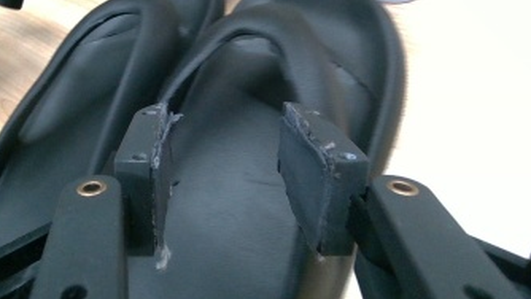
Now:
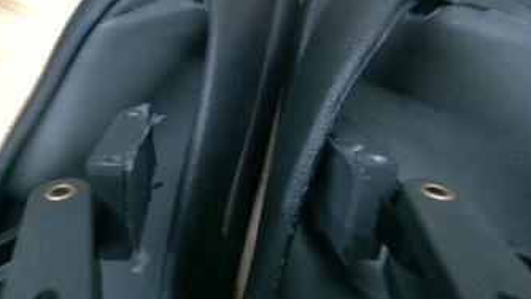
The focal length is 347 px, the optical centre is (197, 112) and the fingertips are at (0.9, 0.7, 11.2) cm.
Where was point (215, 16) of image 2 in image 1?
[137, 46]
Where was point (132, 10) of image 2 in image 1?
[116, 34]
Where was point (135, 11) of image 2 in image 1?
[118, 35]
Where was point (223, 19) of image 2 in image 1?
[141, 49]
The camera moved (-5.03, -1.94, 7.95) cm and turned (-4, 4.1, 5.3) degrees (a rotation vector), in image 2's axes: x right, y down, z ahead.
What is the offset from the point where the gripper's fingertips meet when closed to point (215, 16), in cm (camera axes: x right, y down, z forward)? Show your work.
In image 1: (137, 46)
Lens distortion: small
Without the rotation = (137, 46) rotated by (4, -4.1, -5.3) degrees = (103, 27)
Disparity in x = 103 - 215 = -112 px
Pixels from centre = 103 - 197 = -94 px
Depth = (focal length × move right - pixels from centre × move ahead) / disparity = (347 × (-5.03) - (-94) × 7.95) / (-112) = (-1745.41 - (-747.3)) / (-112) = -998.11 / (-112) = 8.9 cm
Right of the camera = (x - centre x) × depth / focal length = (215 - 197) × 8.9 / 347 = 0.5 cm
Down from the camera = (y - centre y) × depth / focal length = (16 - 112) × 8.9 / 347 = -2.5 cm
Offset = (right, down, depth) - fingertips = (0.5, -2.5, 8.9) - (0.9, 0.7, 11.2) = (-0.4, -3.2, -2.3) cm
If I closed now, would that point be between the fingertips? no
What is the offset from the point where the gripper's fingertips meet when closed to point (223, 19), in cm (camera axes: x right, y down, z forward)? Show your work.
In image 1: (141, 49)
Lens distortion: small
Without the rotation = (141, 49) rotated by (4, -4.1, -5.3) degrees = (107, 29)
Disparity in x = 107 - 223 = -116 px
Pixels from centre = 107 - 197 = -90 px
Depth = (focal length × move right - pixels from centre × move ahead) / disparity = (347 × (-5.03) - (-90) × 7.95) / (-116) = (-1745.41 - (-715.5)) / (-116) = -1029.91 / (-116) = 8.9 cm
Right of the camera = (x - centre x) × depth / focal length = (223 - 197) × 8.9 / 347 = 0.7 cm
Down from the camera = (y - centre y) × depth / focal length = (19 - 112) × 8.9 / 347 = -2.4 cm
Offset = (right, down, depth) - fingertips = (0.7, -2.4, 8.9) - (0.9, 0.7, 11.2) = (-0.2, -3.1, -2.3) cm
If I closed now, would that point be between the fingertips? no
